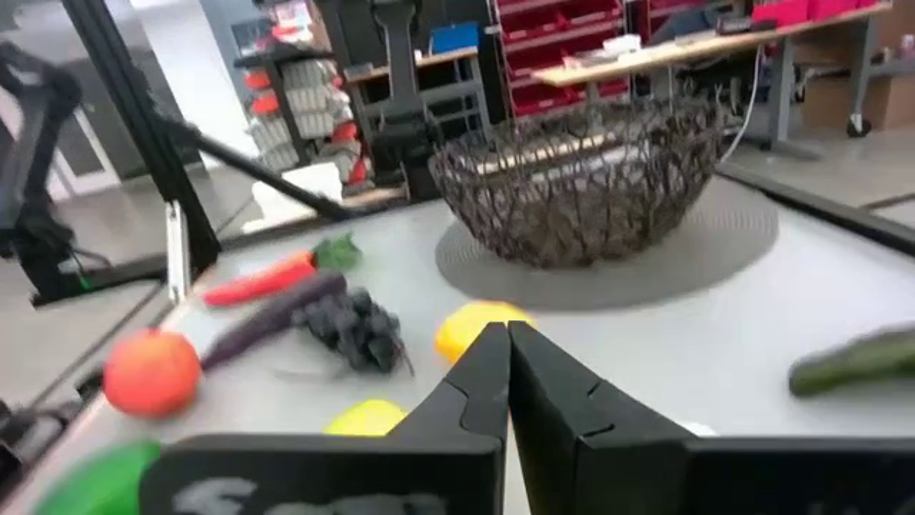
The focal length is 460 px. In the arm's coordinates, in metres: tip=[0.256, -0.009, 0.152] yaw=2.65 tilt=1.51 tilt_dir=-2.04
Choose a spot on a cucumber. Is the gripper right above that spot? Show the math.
Cucumber: at (875, 358)
Spot straight below the gripper: below the picture
Gap right in the picture ≈ 0.194 m
Gap up in the picture ≈ 0.119 m
Picture right, in the arm's axes = (cos(yaw), sin(yaw)) = (cos(2.65), sin(2.65)) = (-0.882, 0.472)
Picture up, in the arm's axes = (-sin(yaw), cos(yaw)) = (-0.472, -0.882)
Move = gap right × picture right + gap up × picture up = 0.194 × (-0.882, 0.472) + 0.119 × (-0.472, -0.882) = (-0.227, -0.013) m
Goal = tip + move = (0.256, -0.009) + (-0.227, -0.013) = (0.029, -0.022) m
Distance to move = √((-0.227)² + (-0.013)²) = 0.227 m
Lined up (within 0.02 m)? 0.227 ≥ 0.02, so no
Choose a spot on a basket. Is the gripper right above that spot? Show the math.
Basket: at (569, 190)
Spot straight below the gripper: below the picture
Gap right in the picture ≈ 0.066 m
Gap up in the picture ≈ 0.278 m
Picture right, in the arm's axes = (cos(yaw), sin(yaw)) = (cos(2.65), sin(2.65)) = (-0.882, 0.472)
Picture up, in the arm's axes = (-sin(yaw), cos(yaw)) = (-0.472, -0.882)
Move = gap right × picture right + gap up × picture up = 0.066 × (-0.882, 0.472) + 0.278 × (-0.472, -0.882) = (-0.189, -0.214) m
Goal = tip + move = (0.256, -0.009) + (-0.189, -0.214) = (0.067, -0.223) m
Distance to move = √((-0.189)² + (-0.214)²) = 0.286 m
Lined up (within 0.02 m)? 0.286 ≥ 0.02, so no
